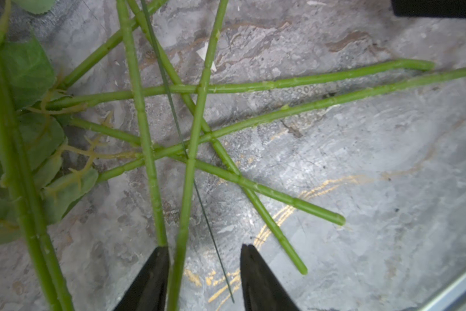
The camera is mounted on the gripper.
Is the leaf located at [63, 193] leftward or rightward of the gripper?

left

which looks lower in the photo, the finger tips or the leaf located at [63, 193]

the finger tips

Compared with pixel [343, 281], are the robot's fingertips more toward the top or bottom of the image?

top

